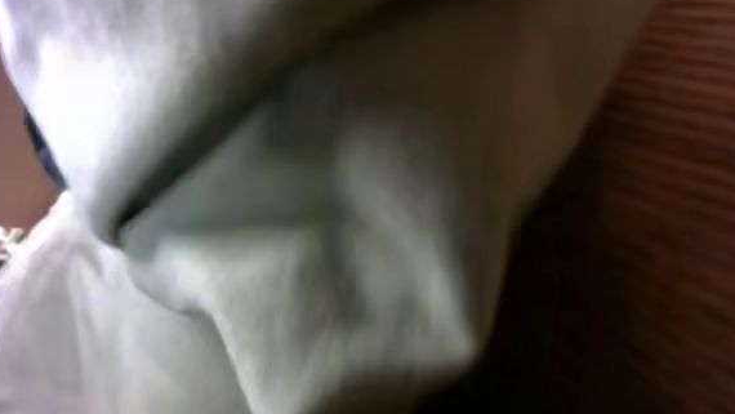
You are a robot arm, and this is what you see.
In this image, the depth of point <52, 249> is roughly 14.1 cm.
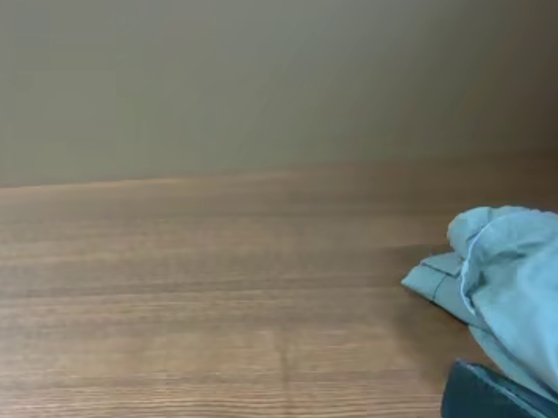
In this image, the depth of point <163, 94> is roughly 56.8 cm.
